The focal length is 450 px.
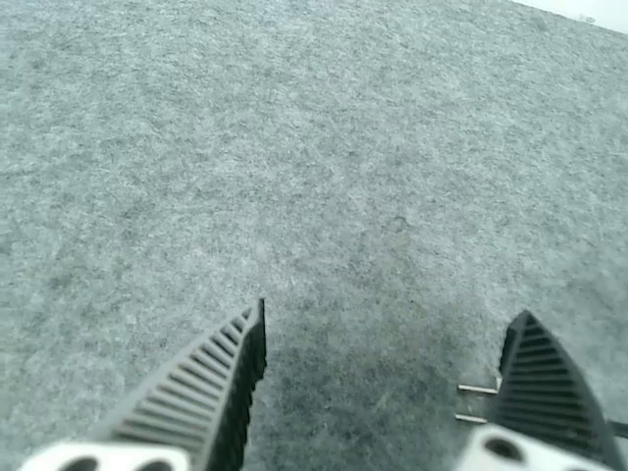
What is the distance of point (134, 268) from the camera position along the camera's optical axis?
0.165m

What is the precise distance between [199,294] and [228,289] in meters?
0.011

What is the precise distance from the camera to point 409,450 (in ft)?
0.517

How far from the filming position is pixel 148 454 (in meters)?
0.071

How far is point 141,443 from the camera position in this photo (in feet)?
0.260

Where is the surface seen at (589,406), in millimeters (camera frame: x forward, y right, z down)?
(81, 52, 31)

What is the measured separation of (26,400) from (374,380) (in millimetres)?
118

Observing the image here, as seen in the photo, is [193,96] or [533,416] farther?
[193,96]

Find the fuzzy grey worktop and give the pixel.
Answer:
(294,147)

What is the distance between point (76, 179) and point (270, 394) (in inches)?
4.35

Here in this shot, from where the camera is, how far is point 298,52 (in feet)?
0.713

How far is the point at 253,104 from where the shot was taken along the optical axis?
202 mm

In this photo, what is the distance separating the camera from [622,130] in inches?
9.02

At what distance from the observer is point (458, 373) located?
171 millimetres

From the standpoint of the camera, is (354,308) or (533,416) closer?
(533,416)

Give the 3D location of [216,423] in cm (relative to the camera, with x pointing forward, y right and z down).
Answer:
(8.3, -1.6, 3.5)

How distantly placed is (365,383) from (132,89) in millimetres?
154
